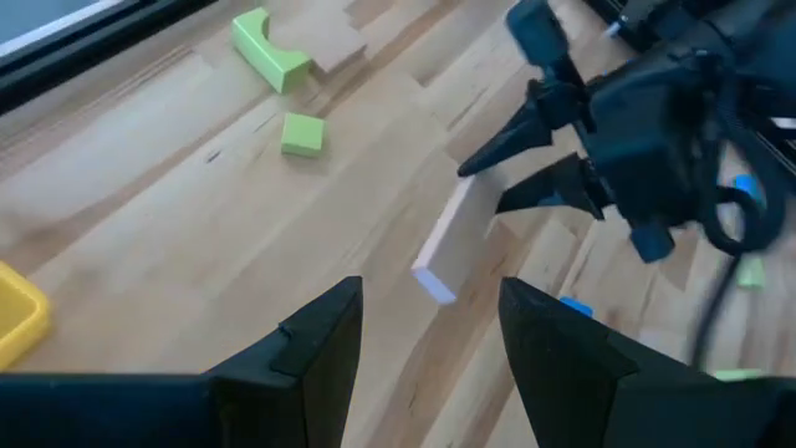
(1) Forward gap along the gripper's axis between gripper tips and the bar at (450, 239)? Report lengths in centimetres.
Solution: About 12.5 centimetres.
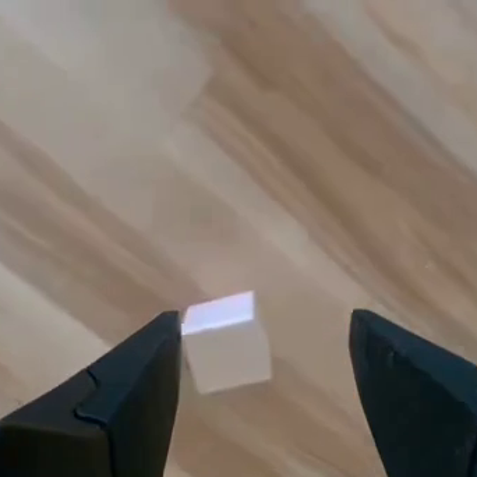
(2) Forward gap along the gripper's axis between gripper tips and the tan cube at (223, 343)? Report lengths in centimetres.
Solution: About 5.9 centimetres.
